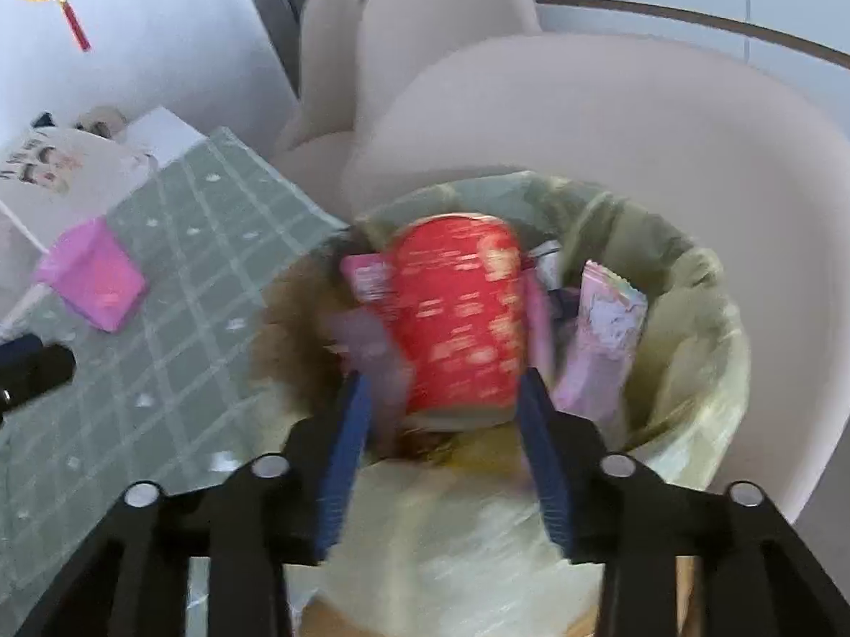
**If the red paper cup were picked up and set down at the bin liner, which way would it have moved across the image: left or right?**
right

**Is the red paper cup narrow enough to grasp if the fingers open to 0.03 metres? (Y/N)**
N

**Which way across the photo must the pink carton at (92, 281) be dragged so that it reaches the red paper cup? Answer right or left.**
right

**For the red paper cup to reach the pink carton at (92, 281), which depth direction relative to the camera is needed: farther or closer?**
farther

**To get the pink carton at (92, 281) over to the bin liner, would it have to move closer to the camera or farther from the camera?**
closer

